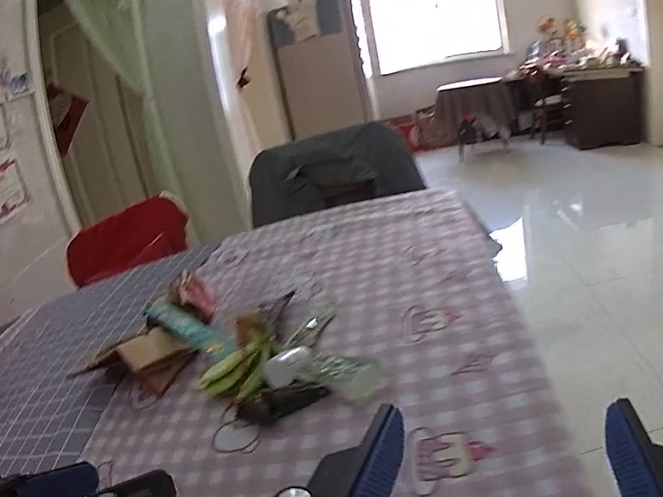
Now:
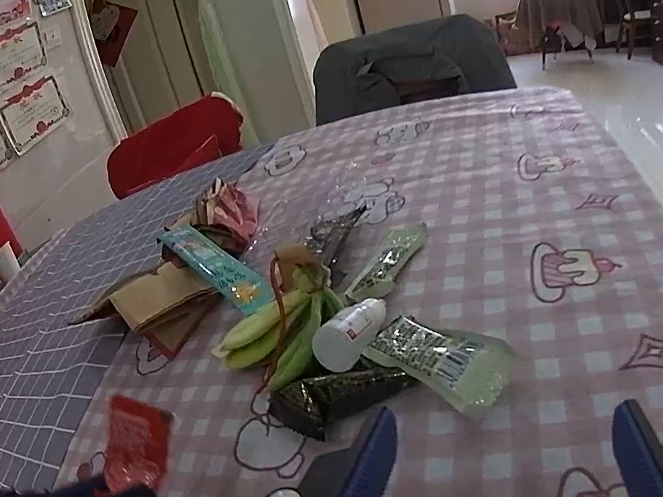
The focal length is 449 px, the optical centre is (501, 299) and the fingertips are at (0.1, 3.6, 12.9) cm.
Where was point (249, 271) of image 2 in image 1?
[217, 333]
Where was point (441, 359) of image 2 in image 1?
[341, 371]
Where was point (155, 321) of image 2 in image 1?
[149, 368]
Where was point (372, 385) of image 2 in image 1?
[301, 393]
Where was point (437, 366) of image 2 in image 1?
[339, 375]
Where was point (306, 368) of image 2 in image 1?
[260, 386]
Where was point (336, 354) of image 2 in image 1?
[279, 375]
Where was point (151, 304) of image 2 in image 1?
[146, 355]
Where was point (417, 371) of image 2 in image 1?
[328, 380]
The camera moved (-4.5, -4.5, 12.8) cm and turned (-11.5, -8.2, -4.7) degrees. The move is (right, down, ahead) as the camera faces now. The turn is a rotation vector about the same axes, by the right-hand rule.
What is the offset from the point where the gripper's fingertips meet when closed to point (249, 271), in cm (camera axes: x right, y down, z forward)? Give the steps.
Match in image 1: (217, 333)
Lens distortion: too large to triangulate
Depth by eye: about 27.0 cm
Right of the camera: about -17.2 cm
Down from the camera: about -1.9 cm
From the fingertips = (right, down, depth) - fingertips = (-17.2, -1.9, 27.0) - (0.1, 3.6, 12.9) = (-17.3, -5.5, 14.1) cm
Between the fingers? no
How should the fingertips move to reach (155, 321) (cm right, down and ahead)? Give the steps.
Match in image 1: (149, 368)
Lens distortion: too large to triangulate
Depth by eye: about 23.2 cm
Right of the camera: about -23.0 cm
Down from the camera: about 1.5 cm
From the fingertips = (right, down, depth) - fingertips = (-23.0, 1.5, 23.2) - (0.1, 3.6, 12.9) = (-23.1, -2.1, 10.3) cm
Between the fingers? no
